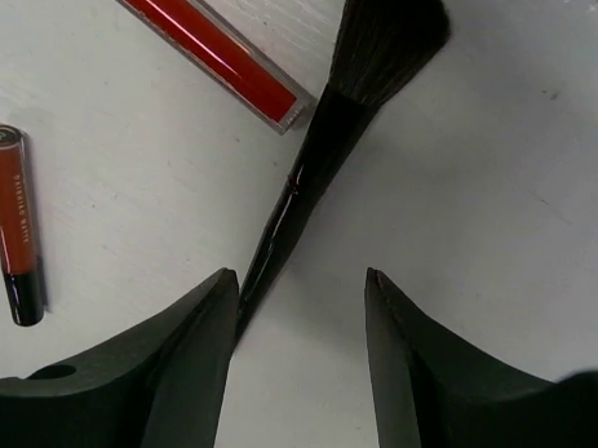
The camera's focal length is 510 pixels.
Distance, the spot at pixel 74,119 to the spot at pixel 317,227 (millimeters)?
Looks like 89 millimeters.

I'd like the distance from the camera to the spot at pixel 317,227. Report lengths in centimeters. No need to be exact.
17 centimeters or so.

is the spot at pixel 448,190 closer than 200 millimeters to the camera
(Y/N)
Y

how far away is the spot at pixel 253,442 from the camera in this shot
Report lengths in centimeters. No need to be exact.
Estimated at 28 centimeters.

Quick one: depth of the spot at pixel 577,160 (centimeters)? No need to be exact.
13 centimeters from the camera.

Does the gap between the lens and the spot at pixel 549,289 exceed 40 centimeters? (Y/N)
N

